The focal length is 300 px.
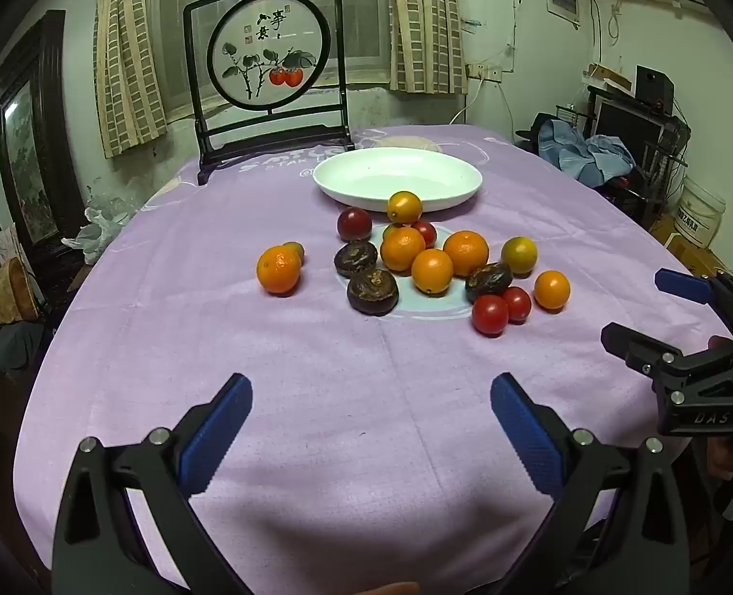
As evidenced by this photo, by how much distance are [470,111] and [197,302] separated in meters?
1.434

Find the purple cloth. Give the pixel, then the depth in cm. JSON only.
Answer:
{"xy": [323, 394], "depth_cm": 18.8}

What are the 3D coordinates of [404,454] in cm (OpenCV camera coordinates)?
(2.1, 9.1, 15.2)

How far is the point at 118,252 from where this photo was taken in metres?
0.333

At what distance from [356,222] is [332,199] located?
124 mm

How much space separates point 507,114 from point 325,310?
5.017 ft

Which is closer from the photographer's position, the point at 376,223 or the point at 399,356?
the point at 399,356

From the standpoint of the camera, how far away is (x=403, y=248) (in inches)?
10.26

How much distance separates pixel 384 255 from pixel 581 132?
1.701 metres

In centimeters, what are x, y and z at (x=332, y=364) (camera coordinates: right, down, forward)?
(-2.4, 4.8, 20.7)

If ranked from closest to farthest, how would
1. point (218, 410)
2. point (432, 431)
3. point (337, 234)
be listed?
point (218, 410)
point (432, 431)
point (337, 234)

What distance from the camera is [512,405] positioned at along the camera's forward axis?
0.291 ft

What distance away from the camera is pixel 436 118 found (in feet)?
3.837

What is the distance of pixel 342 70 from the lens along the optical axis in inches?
20.06

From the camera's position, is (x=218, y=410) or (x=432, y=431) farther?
(x=432, y=431)

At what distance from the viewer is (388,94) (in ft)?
3.504

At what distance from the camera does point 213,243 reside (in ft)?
1.112

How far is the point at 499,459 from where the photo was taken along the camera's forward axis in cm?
14.0
